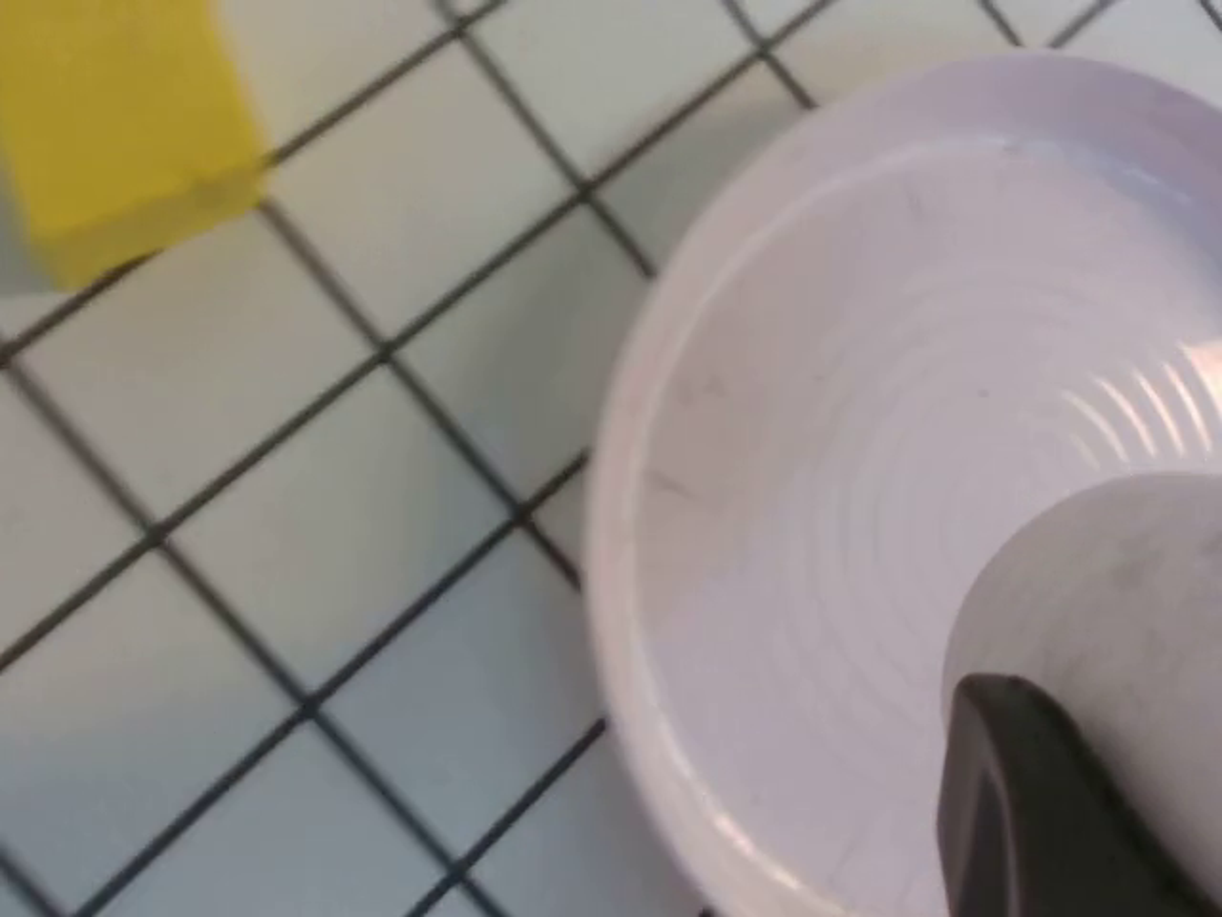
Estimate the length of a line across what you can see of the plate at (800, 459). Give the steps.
Real size ~ 19.8 cm
Edges: (659, 823), (1128, 73)
Size in pixels = sqrt((1128 - 659)**2 + (823 - 73)**2) = 885 px
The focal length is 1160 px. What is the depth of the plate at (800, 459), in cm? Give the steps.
Depth = focal length * real size / size in pixels = 1160 * 19.8 / 885 = 26.0 cm
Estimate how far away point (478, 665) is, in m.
0.245
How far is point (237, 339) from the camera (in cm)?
24.2
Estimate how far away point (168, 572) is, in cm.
23.3
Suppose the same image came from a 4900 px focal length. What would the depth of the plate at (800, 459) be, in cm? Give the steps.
Depth = focal length * real size / size in pixels = 4900 * 19.8 / 885 = 109.6 cm
